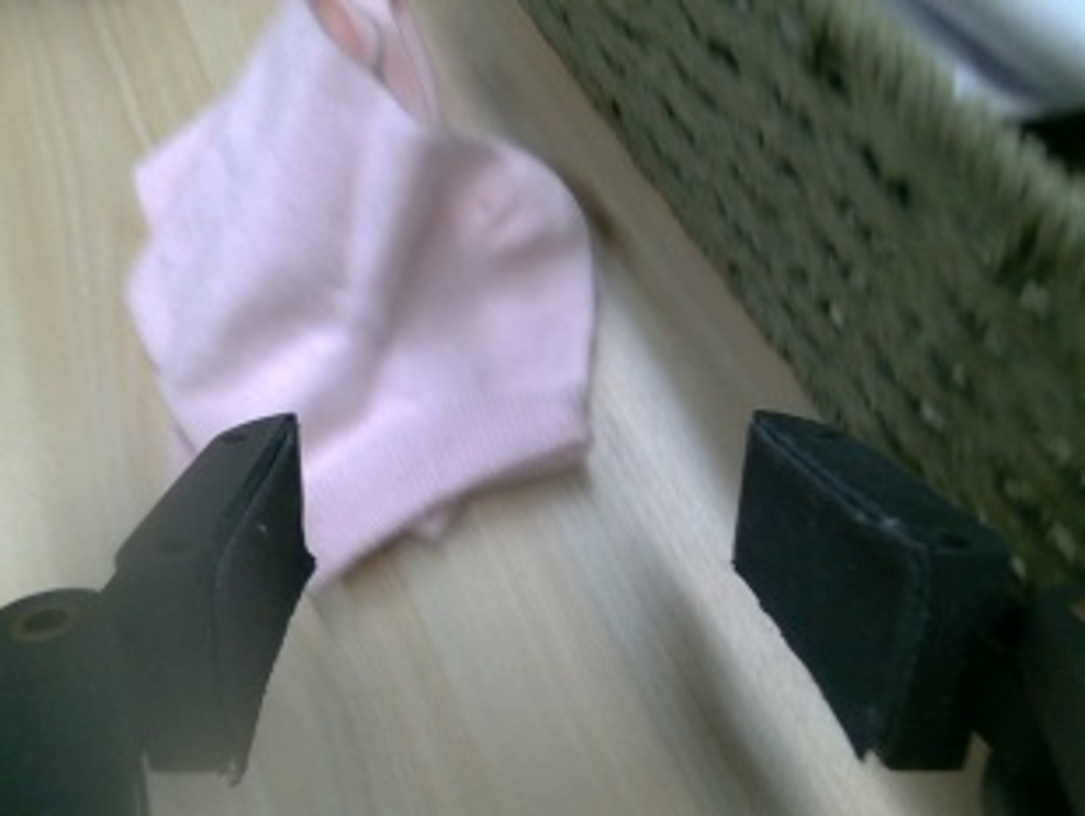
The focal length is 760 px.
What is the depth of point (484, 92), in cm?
20.1
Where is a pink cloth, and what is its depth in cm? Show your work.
Position in the image: (390, 316)
Edge pixels: (191, 449), (522, 151)
Size in pixels = √((522 - 191)² + (449 - 151)²) = 445 px
Physical size ≈ 9.5 cm
Depth = focal length · physical size / size in pixels = 760 · 9.5 / 445 = 16.2 cm
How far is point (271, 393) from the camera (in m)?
0.15
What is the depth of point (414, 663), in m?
0.15
